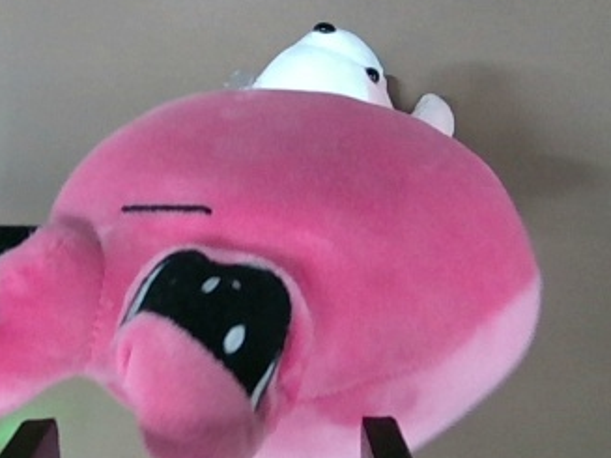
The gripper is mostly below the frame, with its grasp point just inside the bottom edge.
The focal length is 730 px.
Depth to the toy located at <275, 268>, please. 216 mm
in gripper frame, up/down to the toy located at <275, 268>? up 28 mm
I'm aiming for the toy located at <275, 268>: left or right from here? right
